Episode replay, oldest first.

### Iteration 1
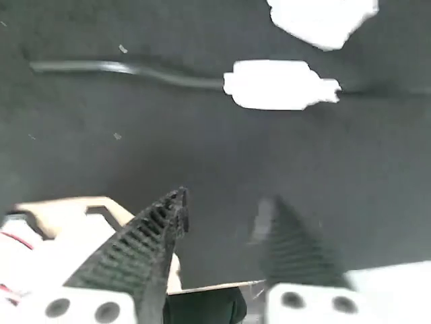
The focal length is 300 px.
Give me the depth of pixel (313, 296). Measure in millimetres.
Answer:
74
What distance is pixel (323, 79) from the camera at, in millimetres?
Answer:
232
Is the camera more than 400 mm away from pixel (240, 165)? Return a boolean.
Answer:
false
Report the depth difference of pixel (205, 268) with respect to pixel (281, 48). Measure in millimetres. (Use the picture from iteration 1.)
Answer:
44

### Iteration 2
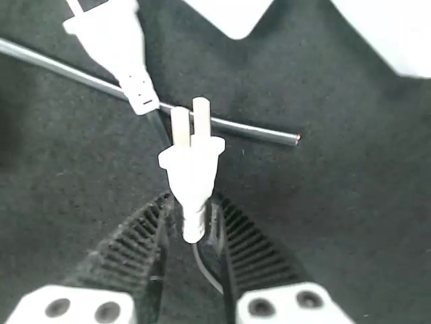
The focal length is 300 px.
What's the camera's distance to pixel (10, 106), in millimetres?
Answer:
127
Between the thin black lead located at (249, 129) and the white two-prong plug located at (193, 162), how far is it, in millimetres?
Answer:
32
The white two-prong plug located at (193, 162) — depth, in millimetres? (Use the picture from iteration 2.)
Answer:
111
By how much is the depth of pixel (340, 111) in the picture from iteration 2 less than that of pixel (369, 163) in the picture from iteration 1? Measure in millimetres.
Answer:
134

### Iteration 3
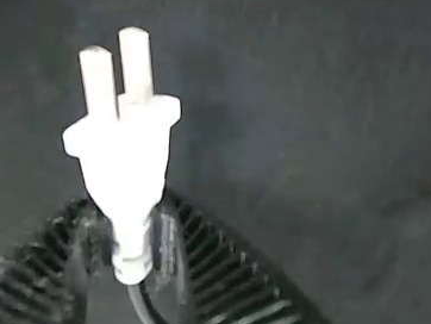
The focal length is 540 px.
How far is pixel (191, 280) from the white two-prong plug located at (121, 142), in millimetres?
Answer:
31
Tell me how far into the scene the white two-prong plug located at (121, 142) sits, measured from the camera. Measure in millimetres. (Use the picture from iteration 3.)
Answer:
110
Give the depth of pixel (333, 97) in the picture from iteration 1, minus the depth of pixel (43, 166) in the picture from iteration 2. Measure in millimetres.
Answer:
100
